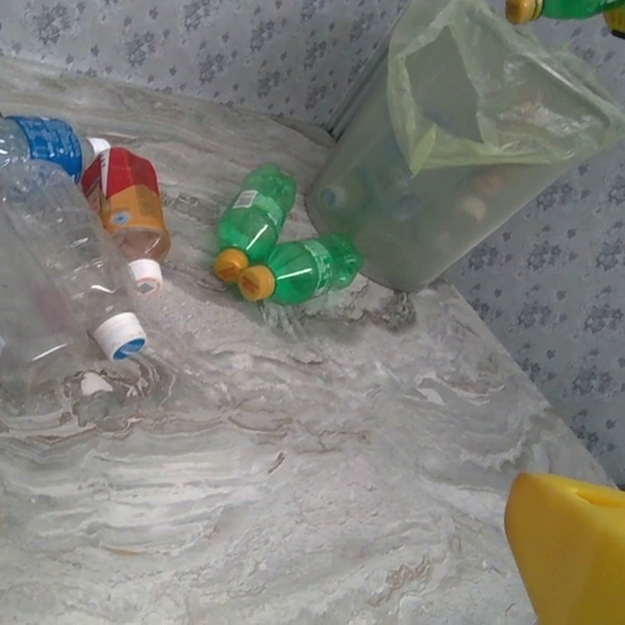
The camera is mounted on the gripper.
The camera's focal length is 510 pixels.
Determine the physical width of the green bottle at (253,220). roughly 57 mm
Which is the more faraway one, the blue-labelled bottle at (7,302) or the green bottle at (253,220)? the green bottle
